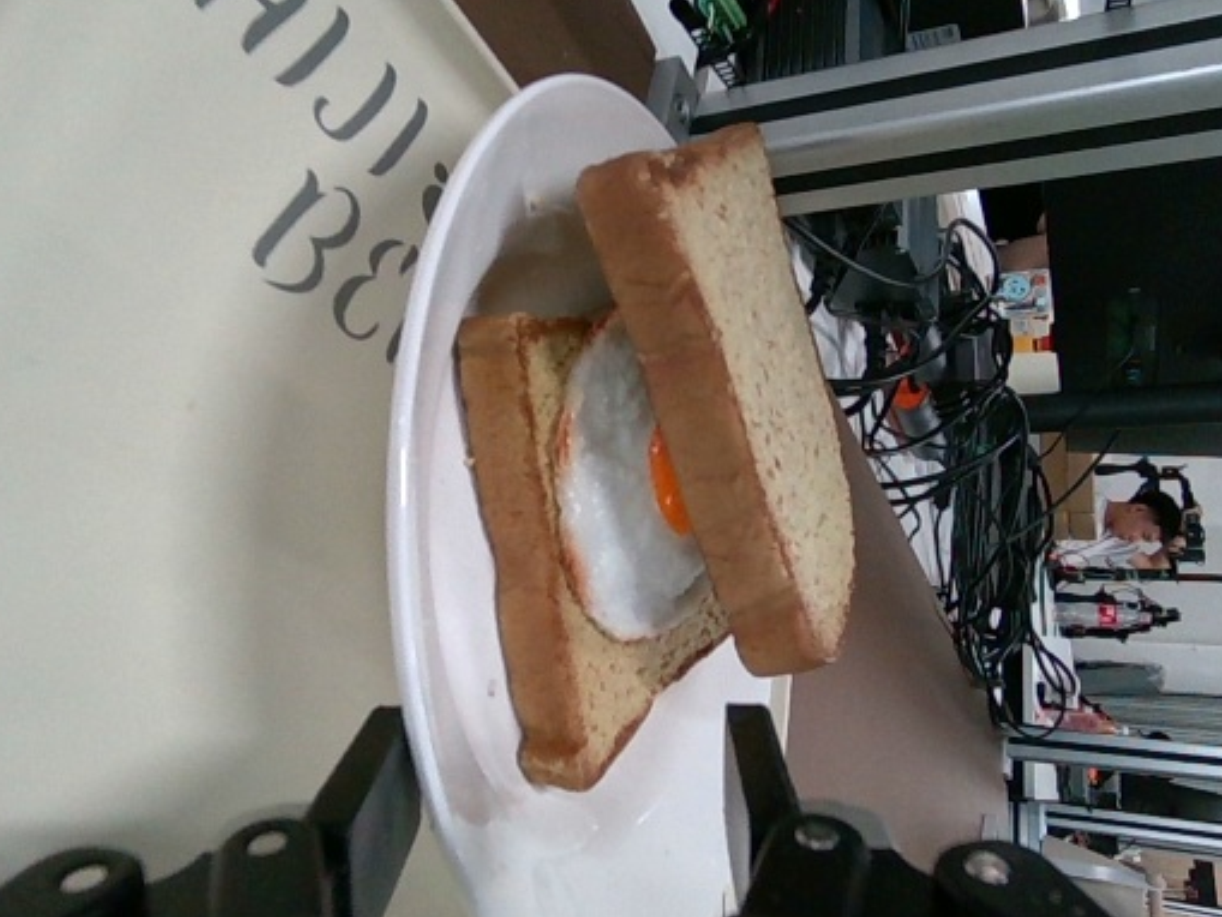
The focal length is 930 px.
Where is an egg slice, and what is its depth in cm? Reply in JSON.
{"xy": [635, 558], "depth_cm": 21.4}
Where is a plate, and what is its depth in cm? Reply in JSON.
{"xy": [613, 870], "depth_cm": 22.3}
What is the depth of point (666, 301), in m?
0.19
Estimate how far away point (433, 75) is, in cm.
22.9
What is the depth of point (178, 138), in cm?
16.3
